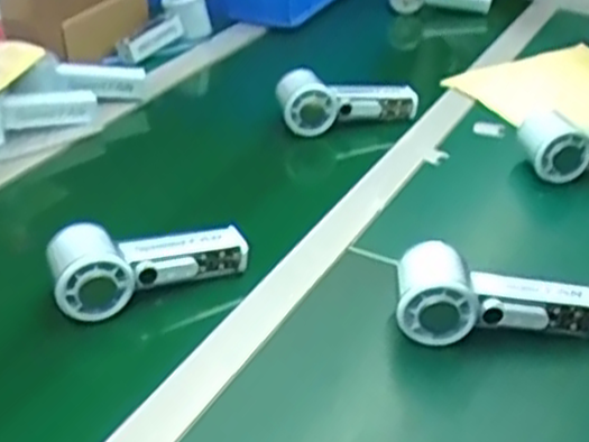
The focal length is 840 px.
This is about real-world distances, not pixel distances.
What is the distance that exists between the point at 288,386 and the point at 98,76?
21.76 inches

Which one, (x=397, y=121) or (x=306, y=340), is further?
(x=397, y=121)

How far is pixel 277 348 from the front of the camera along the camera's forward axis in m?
0.598

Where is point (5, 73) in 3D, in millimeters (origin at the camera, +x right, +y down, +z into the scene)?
(-296, -151, 865)

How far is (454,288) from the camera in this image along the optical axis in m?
0.593

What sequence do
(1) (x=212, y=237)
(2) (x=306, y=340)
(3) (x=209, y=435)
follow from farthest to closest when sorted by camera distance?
(1) (x=212, y=237), (2) (x=306, y=340), (3) (x=209, y=435)

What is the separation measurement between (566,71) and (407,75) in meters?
0.440

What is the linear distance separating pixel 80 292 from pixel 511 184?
467 mm

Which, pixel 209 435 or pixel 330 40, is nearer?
pixel 209 435

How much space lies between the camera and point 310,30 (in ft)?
4.686

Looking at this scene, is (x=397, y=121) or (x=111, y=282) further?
(x=397, y=121)

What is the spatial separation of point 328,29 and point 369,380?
3.082 ft

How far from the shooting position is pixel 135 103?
1.001 meters

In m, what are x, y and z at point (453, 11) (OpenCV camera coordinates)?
(0.257, -0.338, 1.346)

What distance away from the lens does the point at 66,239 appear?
0.667 metres

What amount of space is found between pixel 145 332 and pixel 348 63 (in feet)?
2.946

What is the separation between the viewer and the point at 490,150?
33.71 inches

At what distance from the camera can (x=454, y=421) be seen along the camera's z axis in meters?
0.591

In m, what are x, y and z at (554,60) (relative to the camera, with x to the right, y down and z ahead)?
(0.328, -0.203, 1.049)

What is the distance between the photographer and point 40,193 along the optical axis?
96.4 centimetres

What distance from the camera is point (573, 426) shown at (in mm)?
595

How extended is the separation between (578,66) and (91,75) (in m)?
0.602

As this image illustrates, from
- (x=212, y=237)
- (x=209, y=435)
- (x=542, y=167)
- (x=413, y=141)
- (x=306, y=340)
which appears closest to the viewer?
(x=209, y=435)
